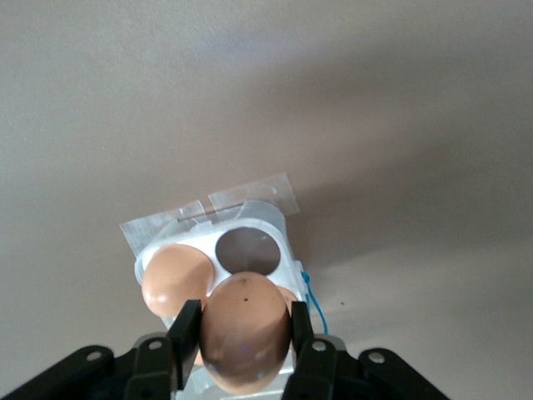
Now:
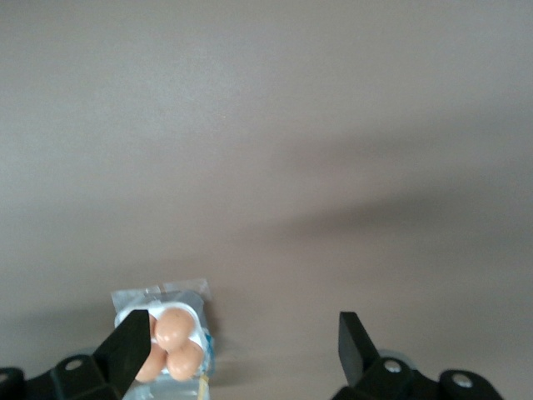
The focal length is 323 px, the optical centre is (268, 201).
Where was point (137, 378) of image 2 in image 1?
[196, 363]
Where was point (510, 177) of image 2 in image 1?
out of view
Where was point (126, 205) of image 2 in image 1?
[110, 44]
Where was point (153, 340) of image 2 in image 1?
[210, 293]
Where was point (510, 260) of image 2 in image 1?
out of view
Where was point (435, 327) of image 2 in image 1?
out of view
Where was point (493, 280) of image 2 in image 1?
out of view
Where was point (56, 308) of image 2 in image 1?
[40, 265]
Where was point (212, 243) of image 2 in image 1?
[294, 96]
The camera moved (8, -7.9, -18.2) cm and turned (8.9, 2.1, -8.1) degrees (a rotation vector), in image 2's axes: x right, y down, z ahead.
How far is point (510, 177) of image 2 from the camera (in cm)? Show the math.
Match in image 1: out of view, so can't triangulate
Estimated depth ≈ 32.8 cm
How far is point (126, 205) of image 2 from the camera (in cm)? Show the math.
Match in image 1: (110, 44)
Lens distortion: small
Without the rotation = (110, 44) rotated by (-8.9, -2.1, 8.1) degrees = (125, 80)
Shift in y = 80 - 205 = -125 px
Pixels from centre = 80 - 201 = -121 px
Depth = (focal length × move down - pixels from centre × move ahead) / shift = (323 × (-7.9) - (-121) × (-18.2)) / (-125) = (-2551.7 - 2202.2) / (-125) = -4753.9 / (-125) = 38.0 cm
